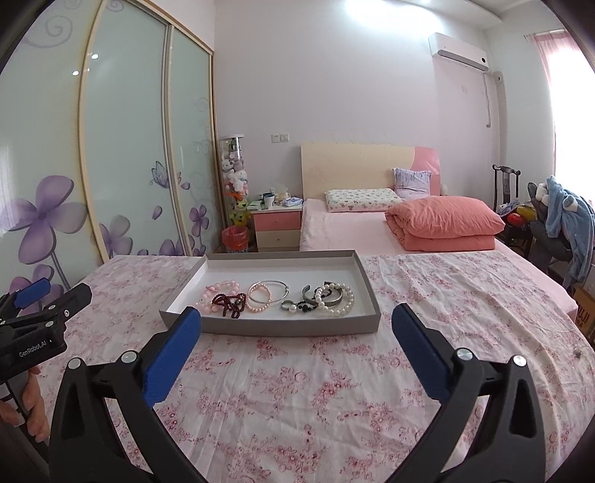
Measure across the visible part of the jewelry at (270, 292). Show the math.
True size ≈ 7.4 cm
Endpoints: (247, 292), (288, 292)
Apparent size = 288 - 247 = 41 px
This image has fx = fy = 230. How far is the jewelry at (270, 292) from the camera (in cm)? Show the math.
Distance from the camera = focal length × true size / apparent size = 230 × 7.4 / 41 = 41.5 cm
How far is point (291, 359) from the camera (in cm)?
25.7
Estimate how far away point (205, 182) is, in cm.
196.3
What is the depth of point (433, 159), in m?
1.990
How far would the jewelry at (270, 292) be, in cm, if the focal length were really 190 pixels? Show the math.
Distance from the camera = focal length × true size / apparent size = 190 × 7.4 / 41 = 34.3 cm
